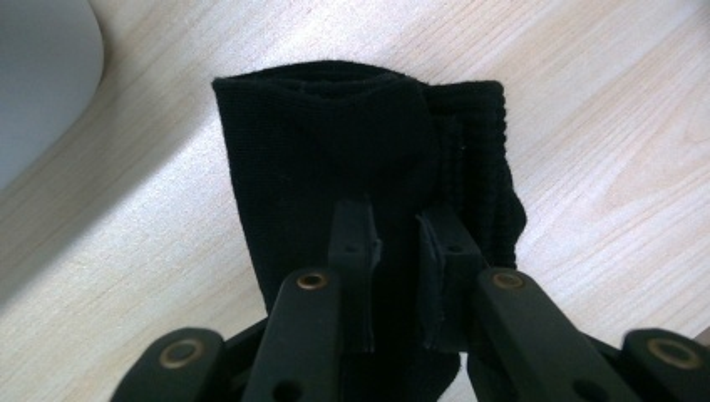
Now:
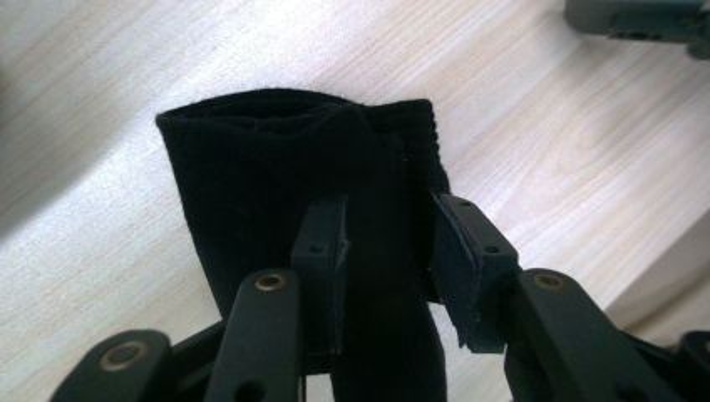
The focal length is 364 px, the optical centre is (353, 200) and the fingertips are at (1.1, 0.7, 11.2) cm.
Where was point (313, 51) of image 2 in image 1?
[409, 9]
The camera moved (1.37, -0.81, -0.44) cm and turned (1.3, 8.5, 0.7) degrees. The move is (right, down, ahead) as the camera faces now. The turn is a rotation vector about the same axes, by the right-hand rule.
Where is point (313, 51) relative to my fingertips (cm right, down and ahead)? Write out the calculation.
Same point in image 1: (409, 9)
Lens distortion: small
Without the rotation = (409, 9) rotated by (-1.3, -8.5, -0.7) degrees = (352, 21)
Parallax in x = 352 - 313 = 39 px
Pixels from centre = 352 - 353 = -1 px
Depth = (focal length * move right - pixels from centre * move ahead) / parallax = (364 * 1.37 - (-1) * (-0.44)) / 39 = (498.68 - 0.44) / 39 = 498.24 / 39 = 12.8 cm
Right of the camera = (x - centre x) * depth / focal length = (313 - 353) * 12.8 / 364 = -1.4 cm
Down from the camera = (y - centre y) * depth / focal length = (51 - 200) * 12.8 / 364 = -5.2 cm
From the fingertips = (right, down, depth) - fingertips = (-1.4, -5.2, 12.8) - (1.1, 0.7, 11.2) = (-2.5, -5.9, 1.6) cm
Would the fingertips close on that exact spot? no
